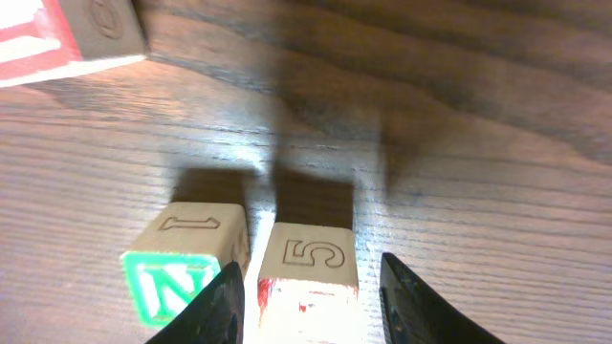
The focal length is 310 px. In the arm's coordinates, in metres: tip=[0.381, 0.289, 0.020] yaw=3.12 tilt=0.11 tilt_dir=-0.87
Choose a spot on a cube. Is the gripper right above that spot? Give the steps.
Cube: at (194, 239)
Spot straight below the gripper: (302, 284)
Gap right in the picture ≈ -0.033 m
Gap up in the picture ≈ 0.013 m
Picture right, in the arm's axes = (cos(yaw), sin(yaw)) = (cos(3.12), sin(3.12)) = (-1.000, 0.022)
Picture up, in the arm's axes = (-sin(yaw), cos(yaw)) = (-0.022, -1.000)
Move = gap right × picture right + gap up × picture up = -0.033 × (-1.000, 0.022) + 0.013 × (-0.022, -1.000) = (0.033, -0.014) m
New position = tip + move = (0.381, 0.289) + (0.033, -0.014) = (0.414, 0.275) m
Length of the move = √(0.033² + (-0.014)²) = 0.036 m
Lined up (within 0.02 m)? 0.036 ≥ 0.02, so no
